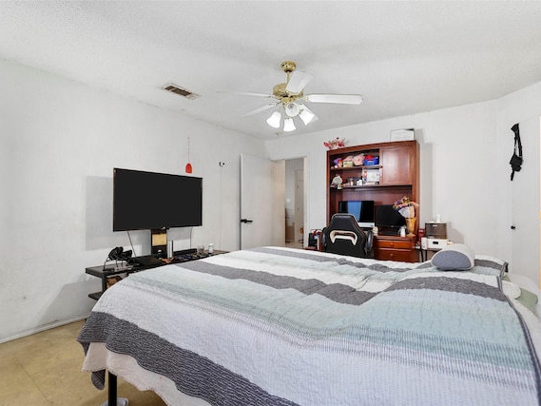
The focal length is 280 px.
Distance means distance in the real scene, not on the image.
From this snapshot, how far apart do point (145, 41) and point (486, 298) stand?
9.13 feet

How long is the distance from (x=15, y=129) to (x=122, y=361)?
2590mm

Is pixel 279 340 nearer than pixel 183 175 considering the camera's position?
Yes

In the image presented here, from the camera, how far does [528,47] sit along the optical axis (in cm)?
235

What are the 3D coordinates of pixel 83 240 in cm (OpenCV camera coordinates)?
(-206, 41, 318)

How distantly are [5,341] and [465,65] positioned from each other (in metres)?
4.99

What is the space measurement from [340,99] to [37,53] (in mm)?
2721

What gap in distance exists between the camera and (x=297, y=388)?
0.89m

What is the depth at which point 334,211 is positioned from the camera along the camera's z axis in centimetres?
473

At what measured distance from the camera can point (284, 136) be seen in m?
5.40

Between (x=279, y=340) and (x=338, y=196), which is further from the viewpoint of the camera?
(x=338, y=196)

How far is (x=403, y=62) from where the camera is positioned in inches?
103

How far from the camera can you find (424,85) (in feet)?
10.2

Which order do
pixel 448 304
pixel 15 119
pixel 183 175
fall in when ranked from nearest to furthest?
pixel 448 304 → pixel 15 119 → pixel 183 175

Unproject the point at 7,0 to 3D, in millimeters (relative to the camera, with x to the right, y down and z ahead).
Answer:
(-1737, -1338, 1920)

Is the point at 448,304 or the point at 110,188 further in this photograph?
the point at 110,188

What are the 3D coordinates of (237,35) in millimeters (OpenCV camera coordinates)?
(-257, -1310, 2233)

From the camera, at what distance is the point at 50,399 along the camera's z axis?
6.02ft

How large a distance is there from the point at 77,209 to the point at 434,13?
371cm

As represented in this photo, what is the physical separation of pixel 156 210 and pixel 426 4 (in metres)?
3.32

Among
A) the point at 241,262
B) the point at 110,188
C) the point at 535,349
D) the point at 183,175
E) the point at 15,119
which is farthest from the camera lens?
the point at 183,175

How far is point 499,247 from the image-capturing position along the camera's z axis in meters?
3.53

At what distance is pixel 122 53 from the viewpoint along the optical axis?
256 centimetres
